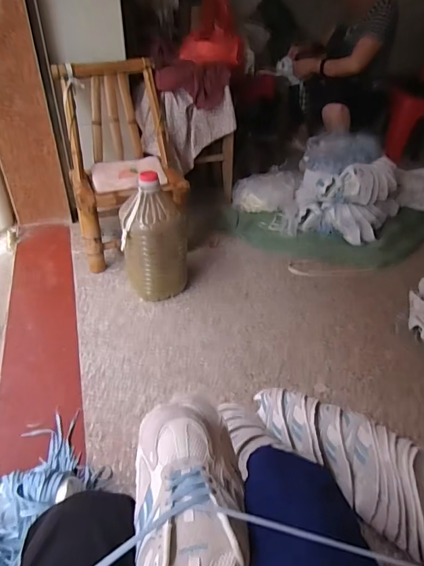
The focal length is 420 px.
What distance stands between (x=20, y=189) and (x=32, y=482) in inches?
49.56

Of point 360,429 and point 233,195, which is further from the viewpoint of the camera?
point 233,195

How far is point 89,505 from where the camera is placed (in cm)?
49.2

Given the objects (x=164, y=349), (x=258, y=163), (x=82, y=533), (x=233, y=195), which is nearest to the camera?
(x=82, y=533)

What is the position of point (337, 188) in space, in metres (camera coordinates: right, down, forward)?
(0.482, -0.363, 1.620)

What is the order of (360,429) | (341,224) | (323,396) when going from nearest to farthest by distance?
1. (360,429)
2. (323,396)
3. (341,224)

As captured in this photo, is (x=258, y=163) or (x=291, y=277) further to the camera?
(x=258, y=163)

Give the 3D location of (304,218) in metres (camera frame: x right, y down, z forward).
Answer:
(0.381, -0.265, 1.729)

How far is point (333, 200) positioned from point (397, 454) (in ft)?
3.380

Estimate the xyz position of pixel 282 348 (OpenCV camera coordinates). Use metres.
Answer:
(0.212, 0.195, 1.262)

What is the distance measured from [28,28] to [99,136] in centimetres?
38.1

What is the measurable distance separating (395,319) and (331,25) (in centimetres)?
163.7

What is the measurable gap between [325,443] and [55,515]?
23.84 inches

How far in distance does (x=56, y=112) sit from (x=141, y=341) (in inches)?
34.82

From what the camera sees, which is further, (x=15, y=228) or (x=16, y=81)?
(x=15, y=228)

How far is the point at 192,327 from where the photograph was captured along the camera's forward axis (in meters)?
1.328

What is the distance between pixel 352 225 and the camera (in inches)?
65.33

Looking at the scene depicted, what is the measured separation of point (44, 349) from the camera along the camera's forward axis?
4.162 ft

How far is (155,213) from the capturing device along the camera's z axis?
125.2 centimetres

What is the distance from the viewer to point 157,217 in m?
1.255

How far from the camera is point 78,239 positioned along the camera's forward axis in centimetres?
167.8

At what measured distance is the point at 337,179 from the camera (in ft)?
5.280

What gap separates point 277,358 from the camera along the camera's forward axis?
4.035ft
